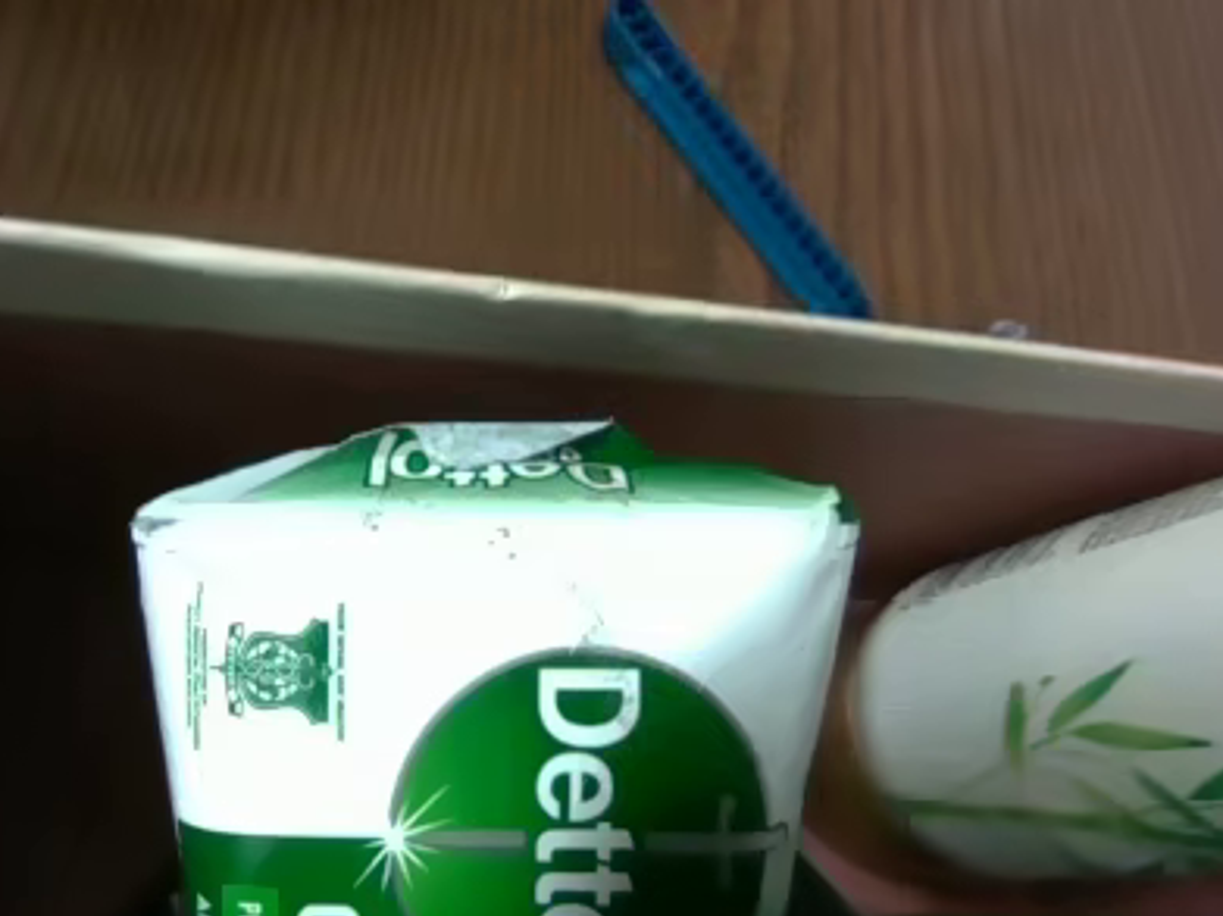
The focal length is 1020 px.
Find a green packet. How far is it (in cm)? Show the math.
Position in the image: (492, 620)
Edge pixels: (170, 773), (805, 773)
Size in the image = 805 - 170 = 635 px
Real size ≈ 4.6 cm
Distance = focal length × real size / size in the image = 1020 × 4.6 / 635 = 7.4 cm
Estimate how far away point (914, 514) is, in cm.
13.4
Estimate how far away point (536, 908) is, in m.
0.071
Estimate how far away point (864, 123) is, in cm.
23.6
